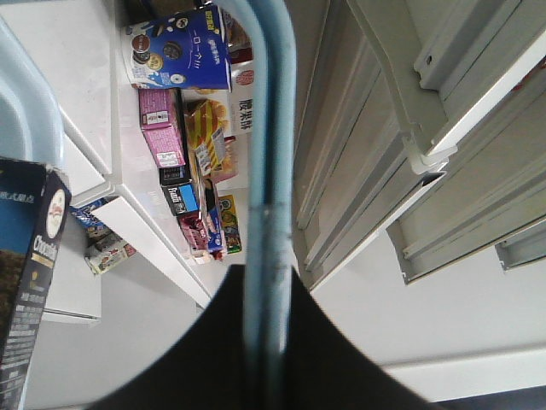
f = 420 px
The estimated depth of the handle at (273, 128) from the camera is 0.086 m.
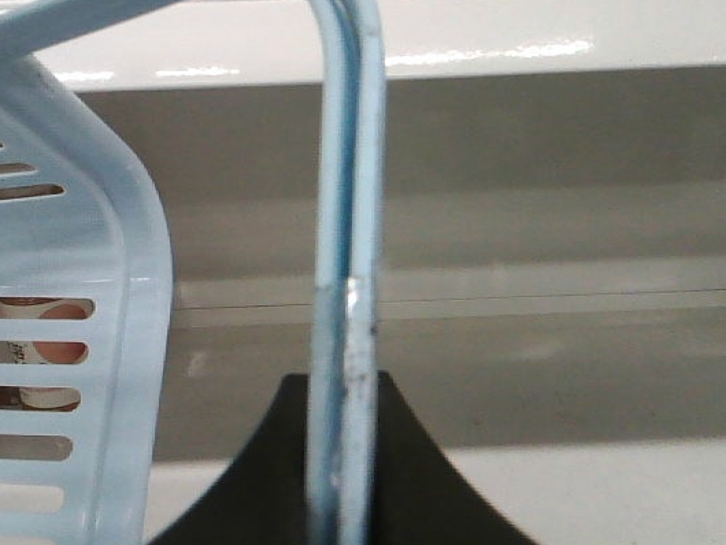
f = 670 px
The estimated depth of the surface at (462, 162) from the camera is 0.529 m.
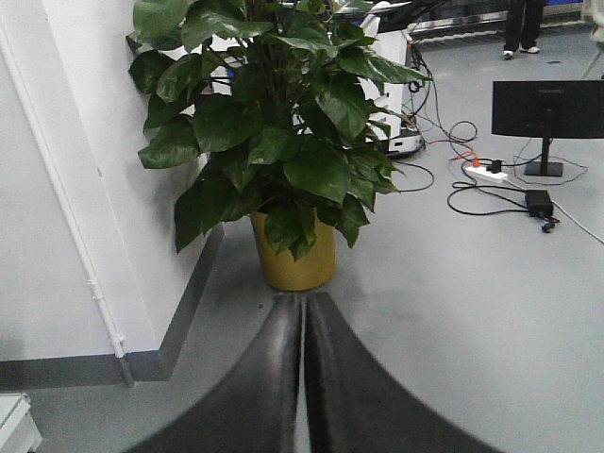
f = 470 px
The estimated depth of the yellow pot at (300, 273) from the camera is 1.710 m.
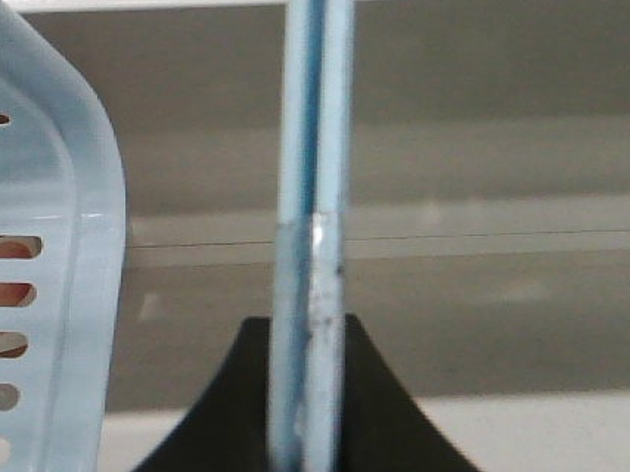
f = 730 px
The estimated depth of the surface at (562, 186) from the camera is 0.570 m.
